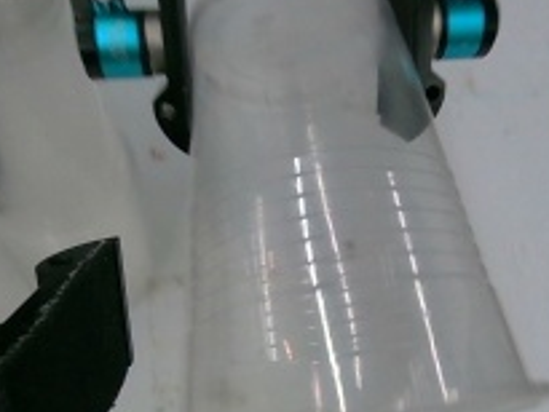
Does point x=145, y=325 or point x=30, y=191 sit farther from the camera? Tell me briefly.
Point x=145, y=325, by depth.
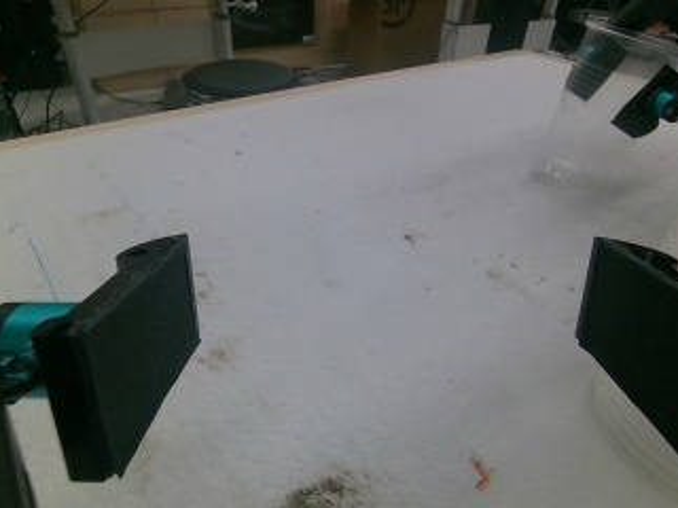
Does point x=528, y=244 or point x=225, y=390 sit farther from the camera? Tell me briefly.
Point x=528, y=244, by depth.
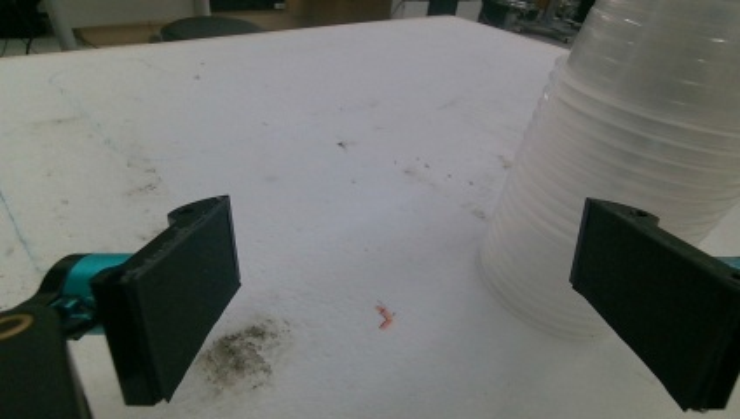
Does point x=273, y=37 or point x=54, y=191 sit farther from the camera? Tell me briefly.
Point x=273, y=37, by depth.
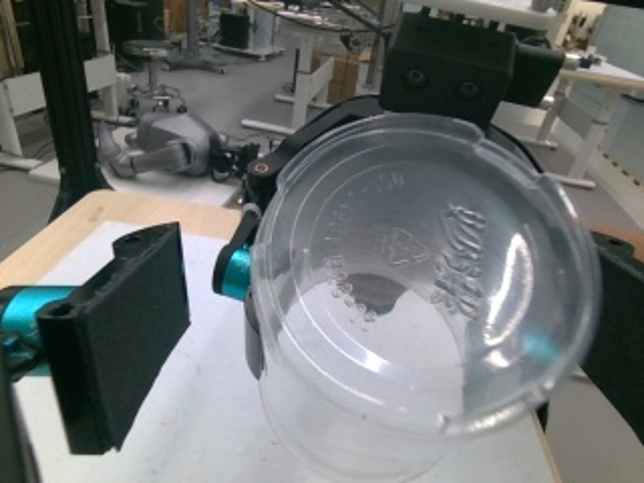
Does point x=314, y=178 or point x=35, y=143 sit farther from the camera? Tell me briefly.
Point x=35, y=143, by depth.
